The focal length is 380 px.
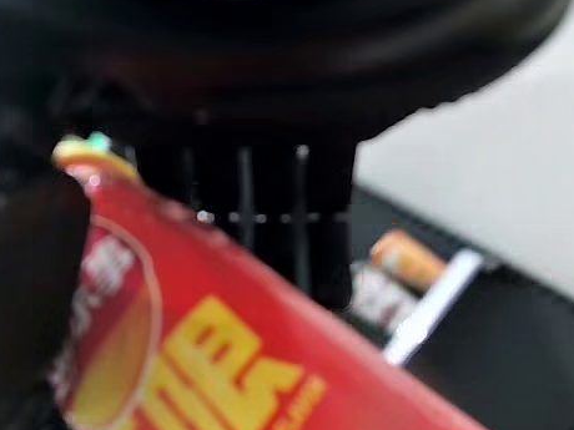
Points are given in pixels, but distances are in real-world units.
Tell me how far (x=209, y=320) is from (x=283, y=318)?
1.4cm

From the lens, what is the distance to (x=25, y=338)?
0.206 feet

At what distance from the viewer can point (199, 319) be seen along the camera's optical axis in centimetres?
7.1

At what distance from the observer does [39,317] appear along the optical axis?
0.212 feet

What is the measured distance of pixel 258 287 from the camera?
0.243 feet

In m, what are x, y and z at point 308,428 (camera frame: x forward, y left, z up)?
(0.067, -0.004, -0.038)

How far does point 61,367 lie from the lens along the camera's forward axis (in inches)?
3.00

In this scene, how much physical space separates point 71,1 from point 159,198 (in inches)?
1.93

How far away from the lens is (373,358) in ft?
0.242

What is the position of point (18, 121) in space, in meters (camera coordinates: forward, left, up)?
(0.055, 0.041, 0.014)

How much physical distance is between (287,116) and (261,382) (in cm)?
4.7

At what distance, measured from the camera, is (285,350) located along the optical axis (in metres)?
0.069

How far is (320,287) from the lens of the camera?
0.118m

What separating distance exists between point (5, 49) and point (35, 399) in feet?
0.209

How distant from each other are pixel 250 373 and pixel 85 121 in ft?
0.172

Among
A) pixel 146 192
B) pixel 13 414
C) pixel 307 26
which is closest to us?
pixel 307 26

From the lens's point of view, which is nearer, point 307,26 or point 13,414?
point 307,26

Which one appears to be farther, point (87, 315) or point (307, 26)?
point (87, 315)

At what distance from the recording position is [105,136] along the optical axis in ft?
0.231

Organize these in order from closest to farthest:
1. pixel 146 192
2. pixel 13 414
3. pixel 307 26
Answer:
1. pixel 307 26
2. pixel 13 414
3. pixel 146 192

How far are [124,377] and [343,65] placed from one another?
0.068m

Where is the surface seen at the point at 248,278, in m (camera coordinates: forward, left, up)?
(0.075, 0.008, -0.013)
